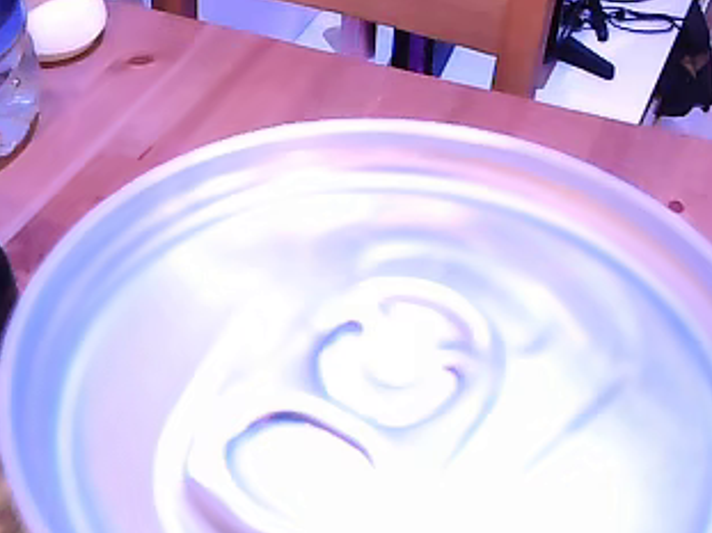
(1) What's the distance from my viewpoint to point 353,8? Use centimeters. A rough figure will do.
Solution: ~81 centimeters
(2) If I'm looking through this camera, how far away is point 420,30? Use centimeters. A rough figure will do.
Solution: ~79 centimeters
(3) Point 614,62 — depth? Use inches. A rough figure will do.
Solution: ~53 inches
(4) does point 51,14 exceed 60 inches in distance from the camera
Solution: no
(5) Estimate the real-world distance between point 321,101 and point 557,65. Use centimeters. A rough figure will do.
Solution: ~73 centimeters
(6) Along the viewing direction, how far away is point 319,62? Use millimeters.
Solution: ~722 millimeters
